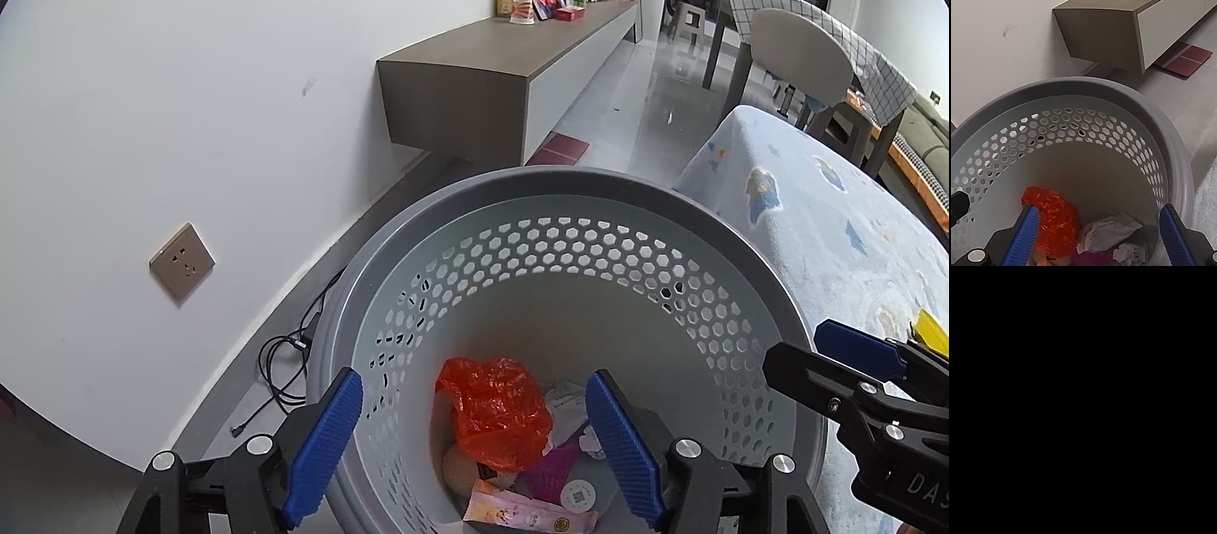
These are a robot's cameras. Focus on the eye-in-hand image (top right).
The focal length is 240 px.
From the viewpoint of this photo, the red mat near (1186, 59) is 96.2 centimeters away.
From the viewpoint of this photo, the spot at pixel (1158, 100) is 85.1 centimeters away.
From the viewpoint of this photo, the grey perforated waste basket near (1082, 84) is 24.2 centimeters away.
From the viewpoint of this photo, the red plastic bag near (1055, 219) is 30.4 centimeters away.
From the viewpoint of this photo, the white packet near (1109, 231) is 34.1 centimeters away.
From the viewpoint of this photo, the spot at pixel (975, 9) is 54.7 centimeters away.
